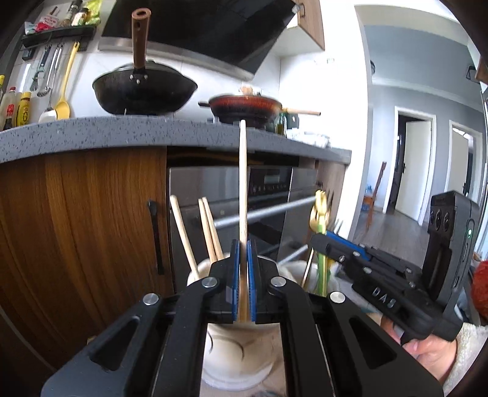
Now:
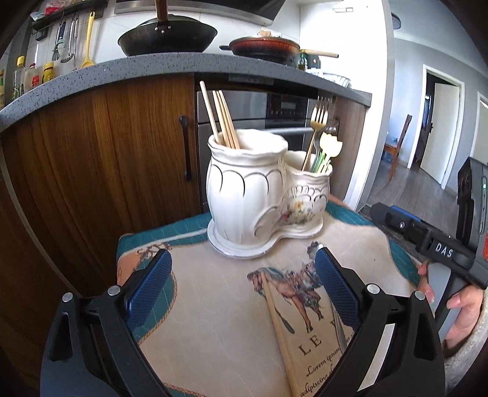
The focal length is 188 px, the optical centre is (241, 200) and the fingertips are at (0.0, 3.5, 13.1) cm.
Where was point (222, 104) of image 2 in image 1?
[207, 215]
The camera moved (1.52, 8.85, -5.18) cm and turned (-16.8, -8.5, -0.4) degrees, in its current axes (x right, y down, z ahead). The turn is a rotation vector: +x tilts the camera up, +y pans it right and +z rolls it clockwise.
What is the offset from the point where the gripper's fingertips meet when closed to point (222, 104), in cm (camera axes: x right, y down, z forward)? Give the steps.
In image 1: (207, 215)
Lens distortion: too large to triangulate
Depth: about 20.6 cm
Right of the camera: about -2.3 cm
Down from the camera: about -11.5 cm
From the fingertips = (right, down, depth) - fingertips = (-2.3, -11.5, 20.6) - (0.0, 3.5, 13.1) = (-2.3, -15.0, 7.5) cm
Between the fingers? no
